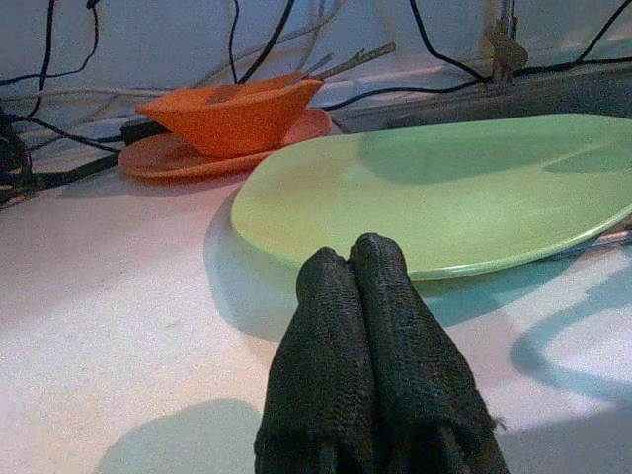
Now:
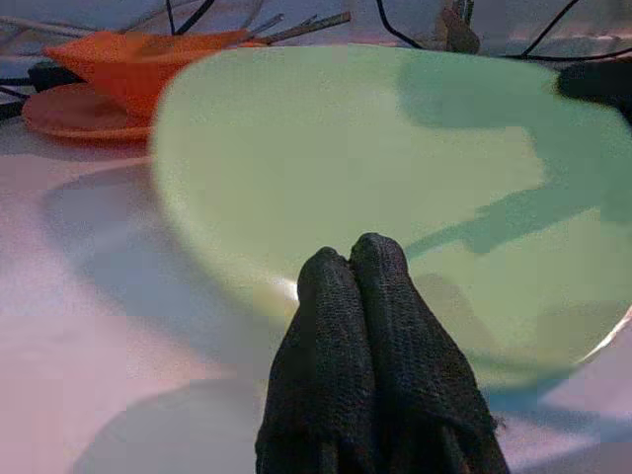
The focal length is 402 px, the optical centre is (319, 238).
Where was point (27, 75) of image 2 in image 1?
[119, 133]
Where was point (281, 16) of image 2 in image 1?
[332, 55]
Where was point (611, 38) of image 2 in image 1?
out of view
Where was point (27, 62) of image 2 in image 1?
[119, 122]
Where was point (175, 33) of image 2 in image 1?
[237, 82]
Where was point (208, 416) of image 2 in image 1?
hidden
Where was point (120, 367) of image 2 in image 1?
[215, 354]
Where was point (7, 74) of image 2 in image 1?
[104, 134]
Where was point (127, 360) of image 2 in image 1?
[221, 349]
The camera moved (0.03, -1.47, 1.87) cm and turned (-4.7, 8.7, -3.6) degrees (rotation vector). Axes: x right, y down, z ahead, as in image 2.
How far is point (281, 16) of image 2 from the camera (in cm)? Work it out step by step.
Match in image 1: (332, 55)
Lens distortion: small
With the camera's turn undone = (332, 55) rotated by (4.7, -8.7, 3.6) degrees = (283, 12)
Shift in y = 12 − 16 = -4 px, too small to triangulate
Estimated depth ≈ 51.1 cm
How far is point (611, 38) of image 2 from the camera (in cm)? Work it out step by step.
Match in image 1: out of view, so can't triangulate
Estimated depth ≈ 64.4 cm
